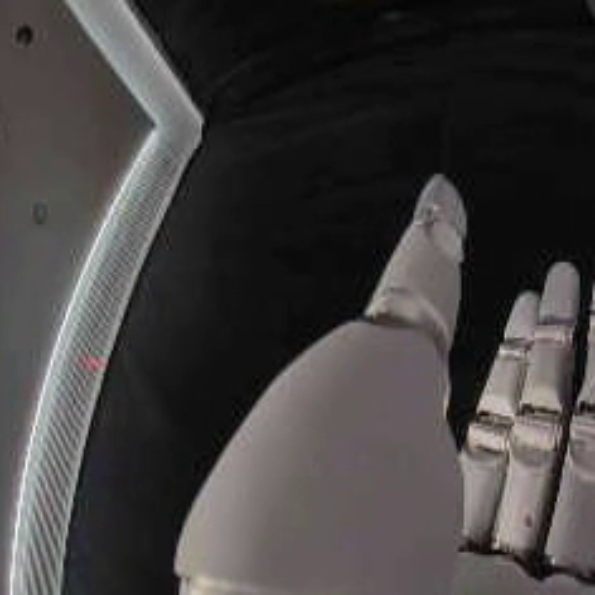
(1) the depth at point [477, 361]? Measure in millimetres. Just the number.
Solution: 567
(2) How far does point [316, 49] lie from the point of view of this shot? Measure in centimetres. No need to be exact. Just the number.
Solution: 130
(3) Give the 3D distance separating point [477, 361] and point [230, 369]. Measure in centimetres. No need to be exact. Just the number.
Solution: 64
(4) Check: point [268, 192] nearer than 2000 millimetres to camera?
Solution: Yes
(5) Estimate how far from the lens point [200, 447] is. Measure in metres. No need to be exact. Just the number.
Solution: 0.91
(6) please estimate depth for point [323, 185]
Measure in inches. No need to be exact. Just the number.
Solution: 40
